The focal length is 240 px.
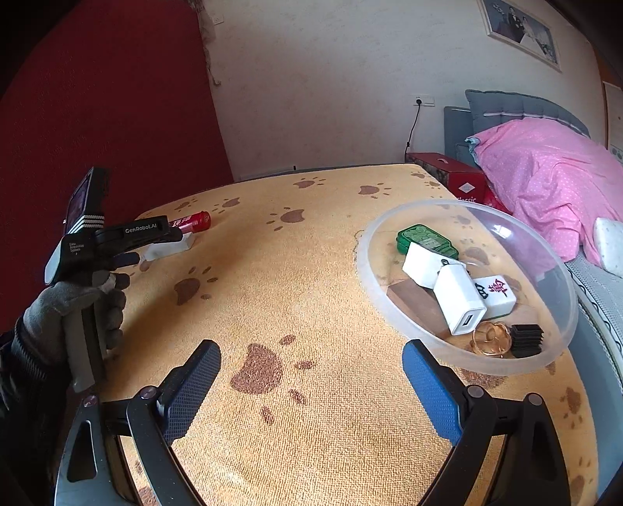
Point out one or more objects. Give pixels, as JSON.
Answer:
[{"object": "clear bowl", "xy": [561, 272]}]

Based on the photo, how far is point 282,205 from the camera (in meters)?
0.38

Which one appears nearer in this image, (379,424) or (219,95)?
(379,424)

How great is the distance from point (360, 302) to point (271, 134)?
1.56 meters

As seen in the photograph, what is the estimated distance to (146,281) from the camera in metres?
0.28

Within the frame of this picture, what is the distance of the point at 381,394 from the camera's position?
0.14 meters

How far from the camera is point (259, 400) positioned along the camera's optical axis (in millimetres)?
148

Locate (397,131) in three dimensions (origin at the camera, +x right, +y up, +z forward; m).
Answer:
(0.570, 0.968, 1.343)

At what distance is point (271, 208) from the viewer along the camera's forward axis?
15.01 inches

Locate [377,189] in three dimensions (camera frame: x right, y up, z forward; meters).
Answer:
(0.110, 0.147, 0.386)

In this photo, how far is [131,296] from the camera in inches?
10.42

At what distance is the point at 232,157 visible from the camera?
1.49 meters

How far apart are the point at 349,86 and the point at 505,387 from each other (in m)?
1.67

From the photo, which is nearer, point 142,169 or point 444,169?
point 142,169

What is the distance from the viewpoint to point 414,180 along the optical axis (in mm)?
408

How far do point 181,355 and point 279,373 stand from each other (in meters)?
0.10

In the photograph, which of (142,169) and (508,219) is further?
(142,169)

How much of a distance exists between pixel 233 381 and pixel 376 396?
103mm
